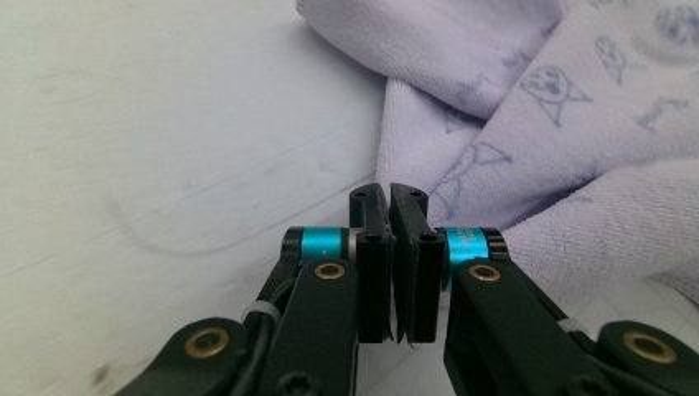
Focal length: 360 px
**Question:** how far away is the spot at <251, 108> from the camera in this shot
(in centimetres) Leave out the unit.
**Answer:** 14.5

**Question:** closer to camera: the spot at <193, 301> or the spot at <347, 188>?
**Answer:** spot at <193, 301>

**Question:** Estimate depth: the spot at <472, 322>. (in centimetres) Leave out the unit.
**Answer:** 6.3

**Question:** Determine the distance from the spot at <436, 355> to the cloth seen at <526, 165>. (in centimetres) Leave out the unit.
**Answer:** 6.6

